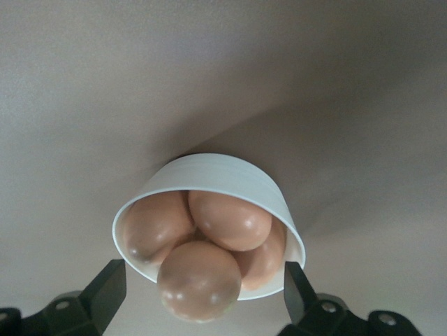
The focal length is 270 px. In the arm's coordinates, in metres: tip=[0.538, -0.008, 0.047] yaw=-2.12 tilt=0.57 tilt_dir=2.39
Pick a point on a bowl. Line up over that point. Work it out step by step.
Bowl: pixel (218, 173)
Where the gripper would land: (206, 267)
Error right in the picture: about 0.005 m
Error up in the picture: about 0.057 m
Picture right, in the arm's axes = (cos(yaw), sin(yaw)) = (cos(-2.12), sin(-2.12)) = (-0.522, -0.853)
Picture up, in the arm's axes = (-sin(yaw), cos(yaw)) = (0.853, -0.522)
Move = error right * picture right + error up * picture up = 0.005 * (-0.522, -0.853) + 0.057 * (0.853, -0.522) = (0.046, -0.034) m
Target = tip + move = (0.538, -0.008) + (0.046, -0.034) = (0.584, -0.042) m
Distance to move = sqrt(0.046^2 + (-0.034)^2) = 0.057 m
Lined up before the move (within 0.02 m)? 0.057 >= 0.02, so no
